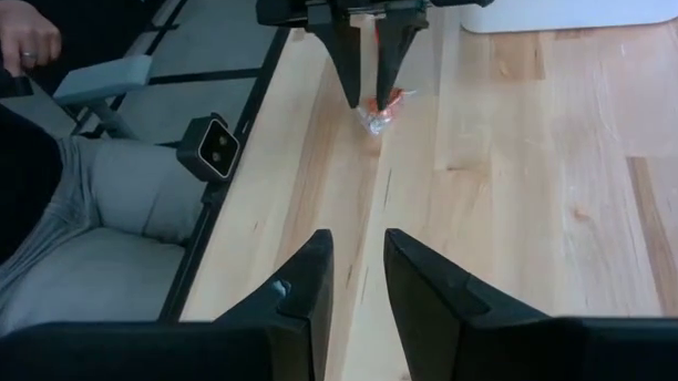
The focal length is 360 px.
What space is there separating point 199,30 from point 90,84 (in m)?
1.756

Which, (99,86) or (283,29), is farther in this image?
(99,86)

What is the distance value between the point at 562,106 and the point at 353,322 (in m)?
0.234

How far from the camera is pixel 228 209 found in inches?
12.97

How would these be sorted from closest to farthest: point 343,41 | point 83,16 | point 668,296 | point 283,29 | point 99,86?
point 668,296 → point 343,41 → point 283,29 → point 99,86 → point 83,16

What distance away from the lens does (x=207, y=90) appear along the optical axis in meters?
1.919

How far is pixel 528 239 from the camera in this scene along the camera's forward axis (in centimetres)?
24.5

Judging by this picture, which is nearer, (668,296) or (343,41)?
(668,296)

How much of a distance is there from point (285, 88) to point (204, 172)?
0.136m

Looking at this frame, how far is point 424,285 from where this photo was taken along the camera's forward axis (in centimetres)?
7.5

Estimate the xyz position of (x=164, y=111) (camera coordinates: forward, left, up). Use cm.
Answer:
(193.1, 94.7, 43.0)

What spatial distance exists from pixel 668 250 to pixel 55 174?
2.493 ft

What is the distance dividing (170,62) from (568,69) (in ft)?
7.705

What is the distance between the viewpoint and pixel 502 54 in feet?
1.098

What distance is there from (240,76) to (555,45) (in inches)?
70.77

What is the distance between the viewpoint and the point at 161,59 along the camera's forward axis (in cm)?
223.8

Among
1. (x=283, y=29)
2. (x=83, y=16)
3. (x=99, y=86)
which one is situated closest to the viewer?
(x=283, y=29)

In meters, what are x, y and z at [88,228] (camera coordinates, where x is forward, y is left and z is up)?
(0.604, 0.429, -0.065)

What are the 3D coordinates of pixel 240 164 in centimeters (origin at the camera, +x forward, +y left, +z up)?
(35.5, 9.7, 2.6)

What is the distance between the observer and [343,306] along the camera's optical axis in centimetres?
25.6

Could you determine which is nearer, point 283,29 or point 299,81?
point 299,81

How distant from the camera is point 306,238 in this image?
0.961 feet

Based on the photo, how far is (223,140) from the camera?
1.085 ft
